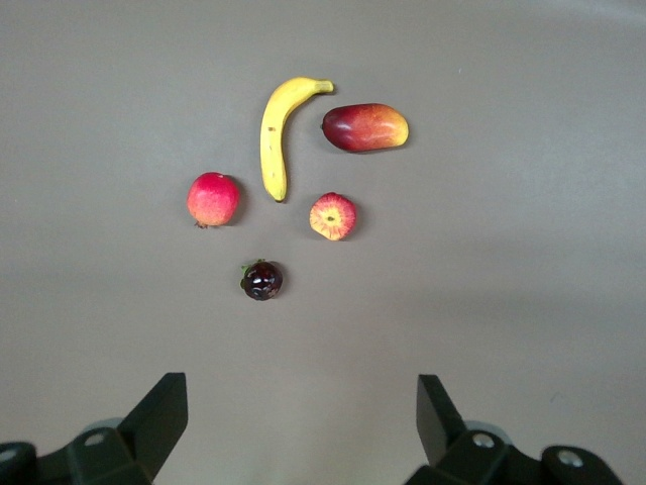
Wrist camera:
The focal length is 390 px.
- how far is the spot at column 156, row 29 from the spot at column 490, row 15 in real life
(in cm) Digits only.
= 49.6
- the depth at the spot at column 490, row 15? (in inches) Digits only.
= 21.7
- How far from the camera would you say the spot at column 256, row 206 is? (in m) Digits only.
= 0.623
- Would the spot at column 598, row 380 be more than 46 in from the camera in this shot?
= no
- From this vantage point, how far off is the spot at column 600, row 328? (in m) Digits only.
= 0.599
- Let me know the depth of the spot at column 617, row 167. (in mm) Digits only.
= 565
